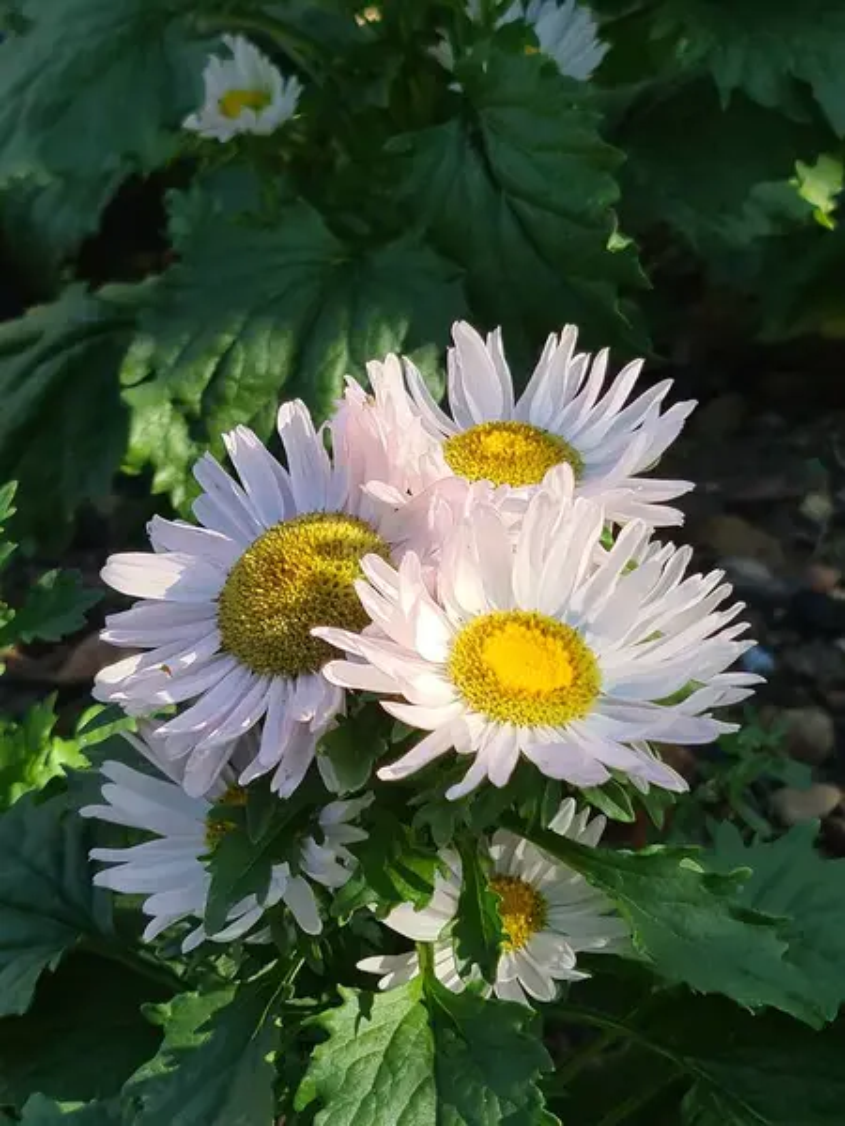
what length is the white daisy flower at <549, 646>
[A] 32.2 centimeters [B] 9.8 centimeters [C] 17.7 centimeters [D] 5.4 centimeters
[D]
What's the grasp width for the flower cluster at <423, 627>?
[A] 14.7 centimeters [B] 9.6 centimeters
[B]
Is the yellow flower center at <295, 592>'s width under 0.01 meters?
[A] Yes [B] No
[B]
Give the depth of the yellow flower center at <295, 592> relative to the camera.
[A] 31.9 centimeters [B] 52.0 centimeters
[A]
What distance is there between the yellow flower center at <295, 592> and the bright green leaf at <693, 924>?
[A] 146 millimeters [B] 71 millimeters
[B]
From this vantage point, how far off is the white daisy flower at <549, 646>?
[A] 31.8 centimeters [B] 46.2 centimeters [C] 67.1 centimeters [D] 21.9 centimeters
[A]
